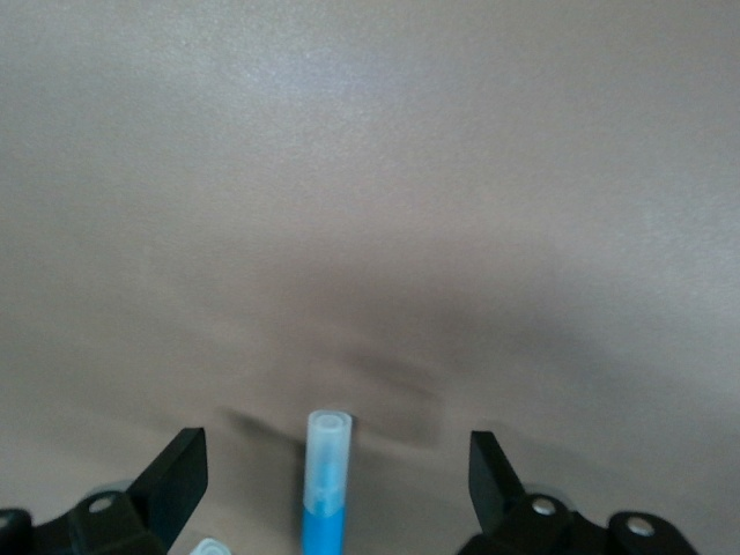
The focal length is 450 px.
1. Give the two-axis move, ignoring depth, that centers the gripper on the blue marker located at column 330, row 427. No need to be exact.
left 5mm, up 6mm
